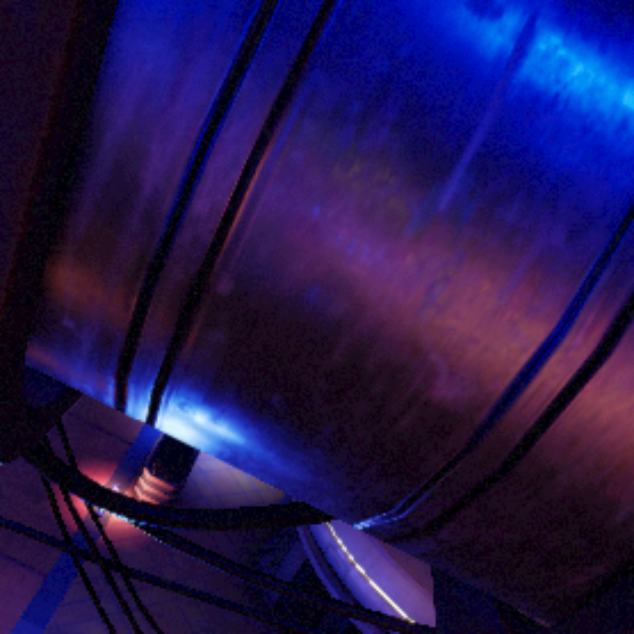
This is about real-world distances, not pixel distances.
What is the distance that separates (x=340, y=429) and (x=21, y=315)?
27.1 inches

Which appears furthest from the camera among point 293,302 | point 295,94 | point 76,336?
point 76,336

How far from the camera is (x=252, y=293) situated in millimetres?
1407

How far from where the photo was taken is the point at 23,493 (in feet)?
50.0

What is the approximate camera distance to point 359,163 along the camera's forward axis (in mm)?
1325

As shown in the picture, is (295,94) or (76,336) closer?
(295,94)

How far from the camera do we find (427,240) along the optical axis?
1340 millimetres

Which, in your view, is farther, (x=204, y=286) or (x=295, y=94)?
(x=204, y=286)

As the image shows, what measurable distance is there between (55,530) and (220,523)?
42.0 feet

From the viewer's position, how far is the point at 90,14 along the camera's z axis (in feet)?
3.70

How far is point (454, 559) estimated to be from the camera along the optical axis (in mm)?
1817

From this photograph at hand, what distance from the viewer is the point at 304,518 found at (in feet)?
11.6

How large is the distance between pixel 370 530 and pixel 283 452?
43 cm

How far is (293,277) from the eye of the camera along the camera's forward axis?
4.54 feet

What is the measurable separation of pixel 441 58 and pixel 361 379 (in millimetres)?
578

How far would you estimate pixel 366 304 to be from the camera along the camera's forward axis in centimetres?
139

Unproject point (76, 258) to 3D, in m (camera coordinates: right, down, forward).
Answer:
(-0.47, -0.10, 1.43)

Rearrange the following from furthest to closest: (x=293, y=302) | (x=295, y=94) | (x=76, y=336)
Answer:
1. (x=76, y=336)
2. (x=293, y=302)
3. (x=295, y=94)

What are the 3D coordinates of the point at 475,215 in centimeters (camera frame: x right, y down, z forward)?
(27, -17, 134)

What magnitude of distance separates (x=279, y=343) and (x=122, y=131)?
474 mm

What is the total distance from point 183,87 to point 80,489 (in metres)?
2.85

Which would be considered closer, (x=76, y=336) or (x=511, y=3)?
(x=511, y=3)

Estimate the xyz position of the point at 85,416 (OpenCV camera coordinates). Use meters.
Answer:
(-6.03, 2.64, 18.40)
